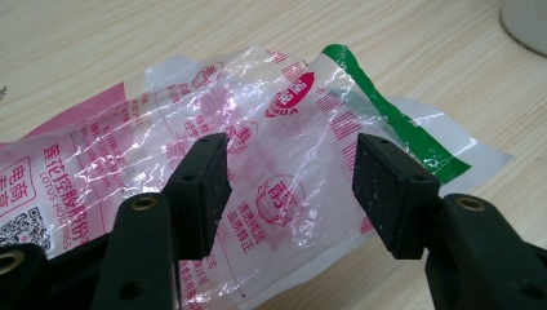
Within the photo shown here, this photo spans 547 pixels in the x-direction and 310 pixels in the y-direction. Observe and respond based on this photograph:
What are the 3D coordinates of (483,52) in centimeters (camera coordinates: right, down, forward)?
(14.0, -6.8, 18.4)

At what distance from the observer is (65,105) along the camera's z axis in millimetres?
189

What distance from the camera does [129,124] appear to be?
0.14 m

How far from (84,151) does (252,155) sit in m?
0.08

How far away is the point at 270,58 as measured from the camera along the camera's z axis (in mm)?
142

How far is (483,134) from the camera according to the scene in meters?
0.15

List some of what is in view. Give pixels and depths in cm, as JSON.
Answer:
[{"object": "bag", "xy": [271, 160], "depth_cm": 11.8}]

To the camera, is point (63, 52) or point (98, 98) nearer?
point (98, 98)

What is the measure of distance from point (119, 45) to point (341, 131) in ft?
0.63

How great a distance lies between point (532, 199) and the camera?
0.14 m

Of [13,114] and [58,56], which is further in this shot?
[58,56]

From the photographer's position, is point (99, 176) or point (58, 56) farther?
point (58, 56)

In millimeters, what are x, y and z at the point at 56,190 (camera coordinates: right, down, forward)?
(-101, 17, 129)

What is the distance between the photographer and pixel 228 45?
204 mm

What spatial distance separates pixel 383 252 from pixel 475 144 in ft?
0.20

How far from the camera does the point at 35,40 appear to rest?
0.23 m

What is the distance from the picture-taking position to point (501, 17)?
0.632 ft

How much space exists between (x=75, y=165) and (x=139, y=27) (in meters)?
0.14
